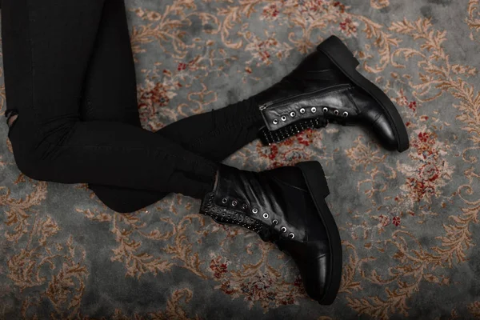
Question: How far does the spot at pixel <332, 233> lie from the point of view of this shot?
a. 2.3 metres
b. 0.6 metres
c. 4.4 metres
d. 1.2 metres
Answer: d.

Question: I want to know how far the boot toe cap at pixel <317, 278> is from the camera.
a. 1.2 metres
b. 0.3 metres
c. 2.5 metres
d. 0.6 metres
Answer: a.

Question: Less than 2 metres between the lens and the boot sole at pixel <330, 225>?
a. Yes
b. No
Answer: a.

